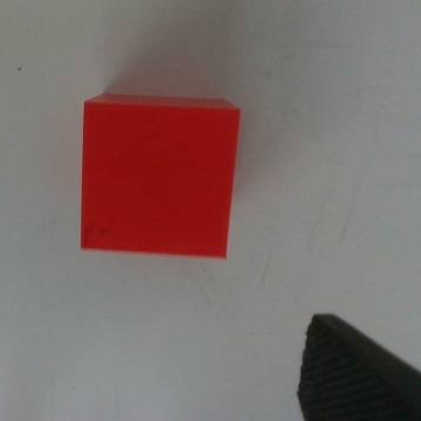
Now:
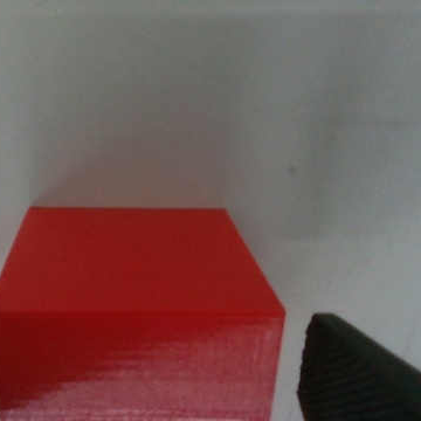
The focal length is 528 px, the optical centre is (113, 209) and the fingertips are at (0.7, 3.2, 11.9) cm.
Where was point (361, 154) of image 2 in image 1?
[311, 65]
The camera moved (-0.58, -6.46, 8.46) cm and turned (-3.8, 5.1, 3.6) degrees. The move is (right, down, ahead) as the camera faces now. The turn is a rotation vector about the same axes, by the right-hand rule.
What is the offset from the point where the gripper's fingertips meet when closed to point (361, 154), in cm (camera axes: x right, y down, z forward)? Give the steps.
Same point in image 1: (311, 65)
Lens distortion: small
With the camera's turn undone = (311, 65) rotated by (3.8, -5.1, -3.6) degrees = (252, 21)
Shift in y = 21 - 154 = -133 px
Pixels from centre = 21 - 209 = -188 px
Depth = (focal length * move down - pixels from centre * move ahead) / shift = (528 * (-6.46) - (-188) * 8.46) / (-133) = (-3410.88 - (-1590.48)) / (-133) = -1820.4 / (-133) = 13.7 cm
Right of the camera = (x - centre x) * depth / focal length = (361 - 113) * 13.7 / 528 = 6.4 cm
Down from the camera = (y - centre y) * depth / focal length = (154 - 209) * 13.7 / 528 = -1.4 cm
Offset = (right, down, depth) - fingertips = (6.4, -1.4, 13.7) - (0.7, 3.2, 11.9) = (5.7, -4.6, 1.8) cm
Between the fingers? no
